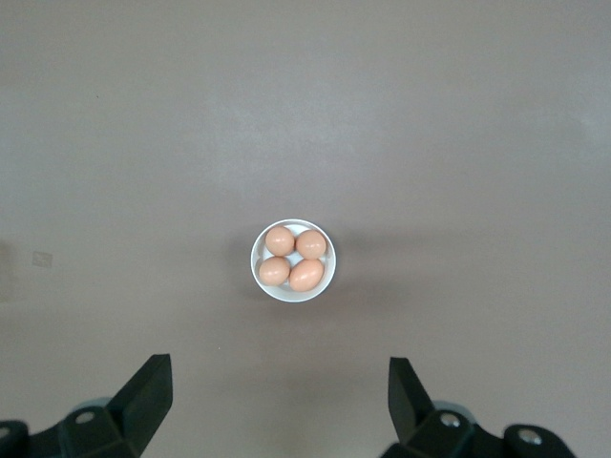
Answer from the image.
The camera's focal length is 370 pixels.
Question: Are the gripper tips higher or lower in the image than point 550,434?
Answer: higher

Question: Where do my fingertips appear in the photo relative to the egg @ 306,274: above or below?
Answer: below

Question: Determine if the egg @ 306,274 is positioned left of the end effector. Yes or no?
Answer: no

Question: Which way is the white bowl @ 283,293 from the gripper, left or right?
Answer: left

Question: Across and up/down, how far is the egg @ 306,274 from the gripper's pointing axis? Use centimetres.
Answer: right 1.3 centimetres, down 4.2 centimetres

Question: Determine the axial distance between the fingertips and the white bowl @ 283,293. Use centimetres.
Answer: 36.6 centimetres

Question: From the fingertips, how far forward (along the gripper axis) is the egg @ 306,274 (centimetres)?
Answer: 34.9 centimetres

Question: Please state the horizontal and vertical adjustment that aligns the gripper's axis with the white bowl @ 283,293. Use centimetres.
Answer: left 2.2 centimetres, down 7.4 centimetres

